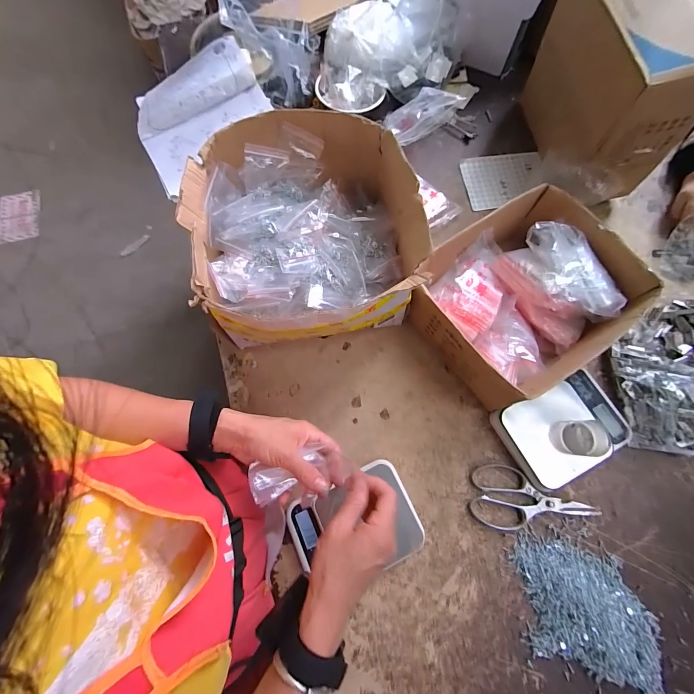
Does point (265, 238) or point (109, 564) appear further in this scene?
point (265, 238)

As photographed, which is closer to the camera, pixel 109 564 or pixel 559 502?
pixel 109 564

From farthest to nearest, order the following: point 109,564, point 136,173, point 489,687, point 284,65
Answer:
point 136,173, point 284,65, point 489,687, point 109,564

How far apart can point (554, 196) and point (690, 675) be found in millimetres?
764

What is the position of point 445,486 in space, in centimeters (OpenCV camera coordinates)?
(16.4, 23.4, 54.1)

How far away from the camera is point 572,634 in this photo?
1.542ft

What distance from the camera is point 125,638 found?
7.84 inches

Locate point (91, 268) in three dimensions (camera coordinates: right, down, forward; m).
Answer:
(-1.502, -0.463, 1.899)

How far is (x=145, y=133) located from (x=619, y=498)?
1.225m

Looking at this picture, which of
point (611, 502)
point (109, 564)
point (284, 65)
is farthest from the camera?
point (284, 65)

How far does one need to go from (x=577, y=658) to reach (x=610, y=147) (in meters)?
0.825

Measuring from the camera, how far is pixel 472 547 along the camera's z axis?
0.516 m

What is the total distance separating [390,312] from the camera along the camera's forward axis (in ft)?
1.645

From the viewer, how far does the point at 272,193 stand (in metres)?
0.566

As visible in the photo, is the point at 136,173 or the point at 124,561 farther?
the point at 136,173

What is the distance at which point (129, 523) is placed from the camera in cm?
23.2

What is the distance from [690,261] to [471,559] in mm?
723

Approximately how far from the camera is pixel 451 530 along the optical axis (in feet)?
1.708

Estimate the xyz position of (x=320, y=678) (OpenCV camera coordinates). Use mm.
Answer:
(-22, 282, 275)

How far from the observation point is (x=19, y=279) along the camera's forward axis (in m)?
1.824

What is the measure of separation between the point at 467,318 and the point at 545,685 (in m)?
0.554

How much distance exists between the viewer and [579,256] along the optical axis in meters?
0.542

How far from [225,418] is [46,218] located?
2.339 m
